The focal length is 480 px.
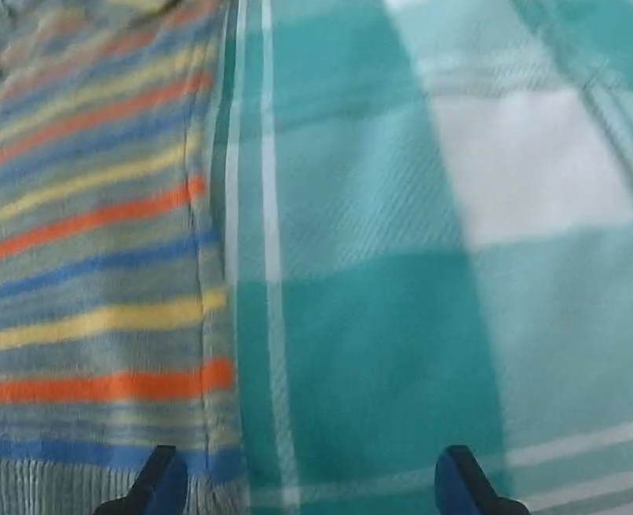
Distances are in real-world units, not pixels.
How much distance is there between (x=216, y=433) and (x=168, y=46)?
0.797ft

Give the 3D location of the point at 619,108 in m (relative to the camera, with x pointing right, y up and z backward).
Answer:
(0.145, 0.078, -0.193)

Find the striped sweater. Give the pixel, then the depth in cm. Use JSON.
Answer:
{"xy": [20, 301], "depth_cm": 19.3}

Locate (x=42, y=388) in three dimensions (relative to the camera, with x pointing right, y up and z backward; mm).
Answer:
(-112, -50, -169)

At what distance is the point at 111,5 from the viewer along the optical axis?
0.340m

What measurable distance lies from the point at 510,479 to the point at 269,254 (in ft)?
0.390

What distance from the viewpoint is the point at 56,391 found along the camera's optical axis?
16.8cm

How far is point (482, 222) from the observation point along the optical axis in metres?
0.178

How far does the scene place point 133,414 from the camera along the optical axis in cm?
15.9

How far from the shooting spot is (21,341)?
0.182 m

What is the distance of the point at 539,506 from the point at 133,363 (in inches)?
5.95

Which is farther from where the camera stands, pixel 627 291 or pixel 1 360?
pixel 1 360

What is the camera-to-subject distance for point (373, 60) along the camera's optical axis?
23.8 cm

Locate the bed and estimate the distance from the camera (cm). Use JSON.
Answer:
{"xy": [536, 260], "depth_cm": 16.6}

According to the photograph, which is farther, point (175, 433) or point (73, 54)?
point (73, 54)

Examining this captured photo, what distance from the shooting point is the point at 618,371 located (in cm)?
14.0

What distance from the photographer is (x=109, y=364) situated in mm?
169

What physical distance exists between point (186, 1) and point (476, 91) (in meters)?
0.221

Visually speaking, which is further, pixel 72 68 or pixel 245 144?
pixel 72 68
